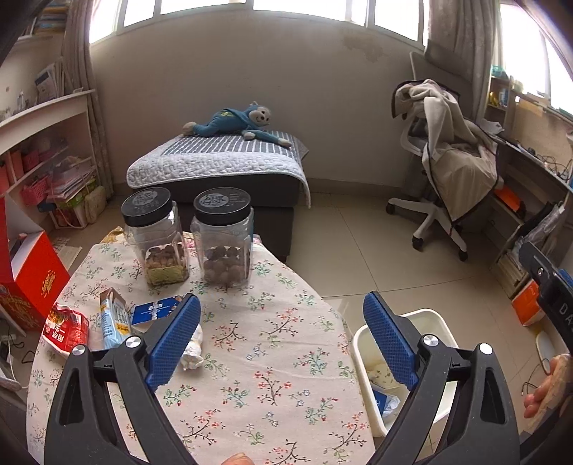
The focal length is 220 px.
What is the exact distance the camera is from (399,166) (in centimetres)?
123.8

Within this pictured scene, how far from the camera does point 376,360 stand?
45.7cm

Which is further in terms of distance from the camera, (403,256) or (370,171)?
(370,171)

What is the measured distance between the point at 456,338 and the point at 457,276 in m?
0.37

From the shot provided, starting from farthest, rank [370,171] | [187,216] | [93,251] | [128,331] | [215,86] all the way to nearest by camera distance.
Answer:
[370,171] > [215,86] > [187,216] > [93,251] > [128,331]

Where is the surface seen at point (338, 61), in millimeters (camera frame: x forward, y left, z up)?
(848, -290, 906)

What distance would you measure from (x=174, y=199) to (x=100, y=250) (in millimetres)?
279

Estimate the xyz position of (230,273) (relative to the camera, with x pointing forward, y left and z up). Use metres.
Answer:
(0.377, 0.091, -0.064)

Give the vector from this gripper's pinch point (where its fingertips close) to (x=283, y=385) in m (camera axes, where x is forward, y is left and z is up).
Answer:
(0.132, -0.003, -0.176)

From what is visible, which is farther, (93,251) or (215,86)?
(215,86)

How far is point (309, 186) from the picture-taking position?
128.3 cm

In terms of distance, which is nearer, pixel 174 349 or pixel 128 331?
pixel 174 349

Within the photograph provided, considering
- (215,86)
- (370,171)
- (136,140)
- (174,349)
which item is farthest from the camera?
(370,171)

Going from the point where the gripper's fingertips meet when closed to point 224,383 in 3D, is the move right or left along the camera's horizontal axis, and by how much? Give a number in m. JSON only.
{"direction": "left", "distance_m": 0.082}

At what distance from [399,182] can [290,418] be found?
147.2 cm

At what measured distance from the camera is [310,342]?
32.1 cm

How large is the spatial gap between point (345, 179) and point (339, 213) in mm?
270

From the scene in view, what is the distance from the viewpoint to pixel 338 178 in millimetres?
1279

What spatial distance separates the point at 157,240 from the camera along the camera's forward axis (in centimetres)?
31.9

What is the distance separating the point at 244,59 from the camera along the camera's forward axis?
0.82 metres

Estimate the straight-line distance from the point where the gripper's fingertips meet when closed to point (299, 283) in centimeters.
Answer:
31.3

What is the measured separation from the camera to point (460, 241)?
35.47 inches

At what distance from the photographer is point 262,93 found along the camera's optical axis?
94.4 centimetres

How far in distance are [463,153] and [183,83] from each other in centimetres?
135.7

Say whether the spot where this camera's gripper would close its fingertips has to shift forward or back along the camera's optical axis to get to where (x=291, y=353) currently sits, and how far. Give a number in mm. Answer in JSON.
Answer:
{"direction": "forward", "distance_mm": 174}

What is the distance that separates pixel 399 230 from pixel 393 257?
0.25 meters

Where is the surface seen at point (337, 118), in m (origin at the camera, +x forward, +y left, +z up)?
(1.049, -0.302, 0.644)
